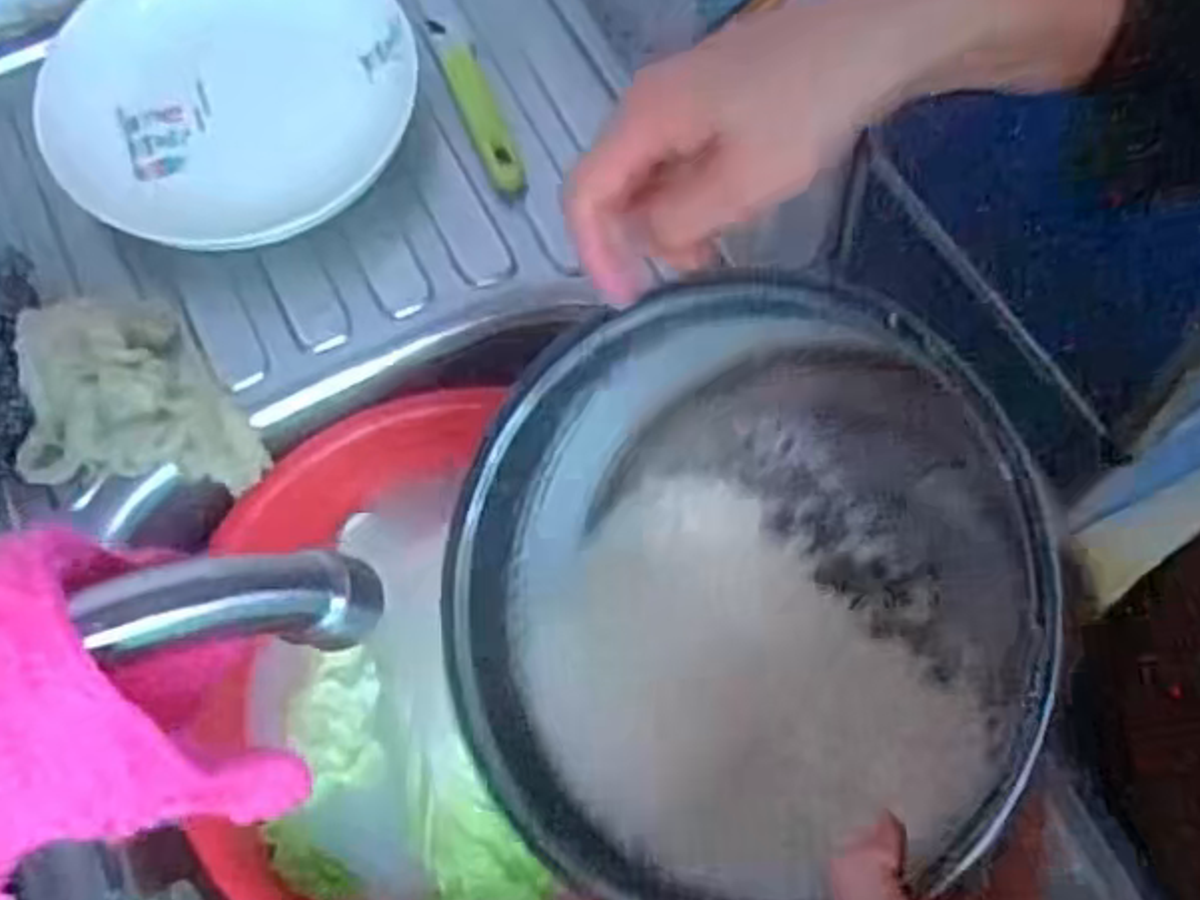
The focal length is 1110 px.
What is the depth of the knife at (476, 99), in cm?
62.0
